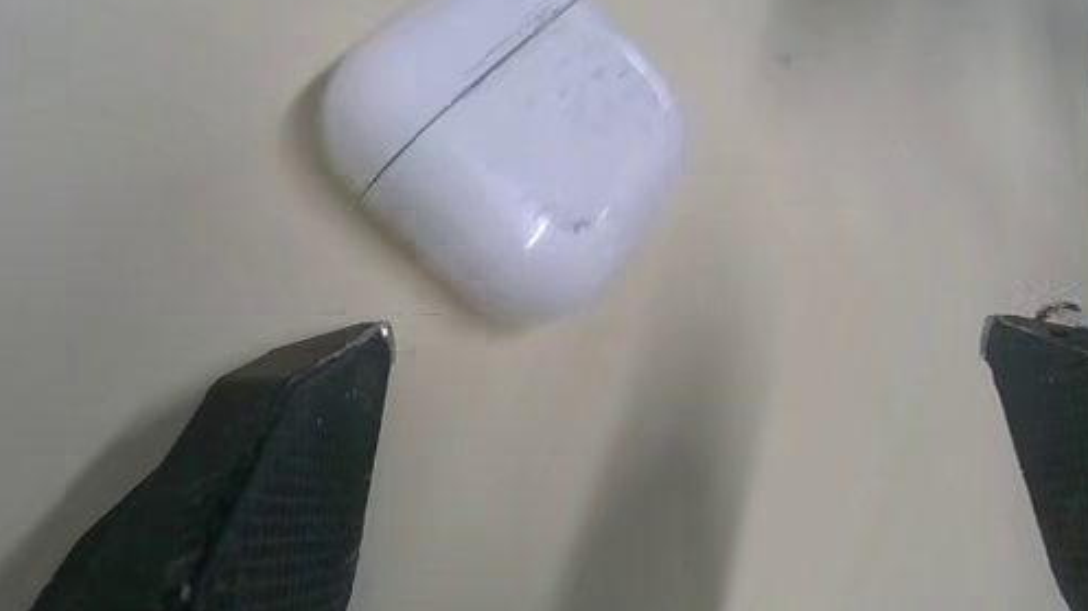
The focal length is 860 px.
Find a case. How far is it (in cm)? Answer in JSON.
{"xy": [508, 136], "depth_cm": 10.4}
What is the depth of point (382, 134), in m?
0.098
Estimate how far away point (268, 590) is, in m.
0.066
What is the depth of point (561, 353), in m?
0.117
